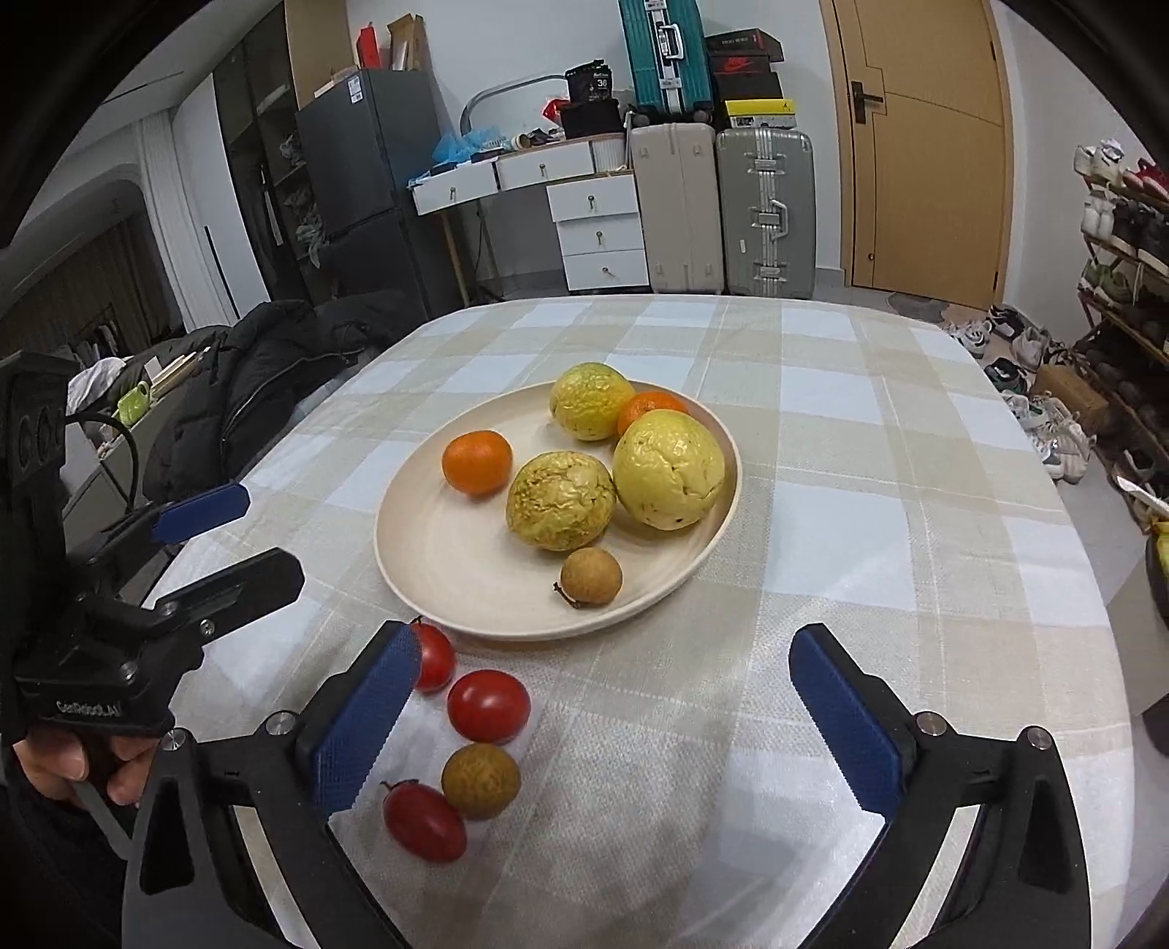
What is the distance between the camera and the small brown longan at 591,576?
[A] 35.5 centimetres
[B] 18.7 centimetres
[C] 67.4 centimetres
B
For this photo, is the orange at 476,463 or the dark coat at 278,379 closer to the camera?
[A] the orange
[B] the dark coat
A
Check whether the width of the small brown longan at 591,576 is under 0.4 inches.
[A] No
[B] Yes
A
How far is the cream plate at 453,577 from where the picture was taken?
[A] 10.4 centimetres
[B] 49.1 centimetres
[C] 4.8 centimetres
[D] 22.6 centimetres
D
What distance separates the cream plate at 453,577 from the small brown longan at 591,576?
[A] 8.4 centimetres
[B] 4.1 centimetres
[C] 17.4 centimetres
A
